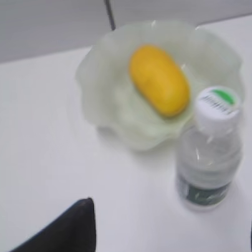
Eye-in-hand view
**how far the bottle @ (x=209, y=157) from gripper fingers
In centimeters, please. Answer in a sentence.**
Right now, the bottle @ (x=209, y=157) is 13.6 cm from the gripper tips.

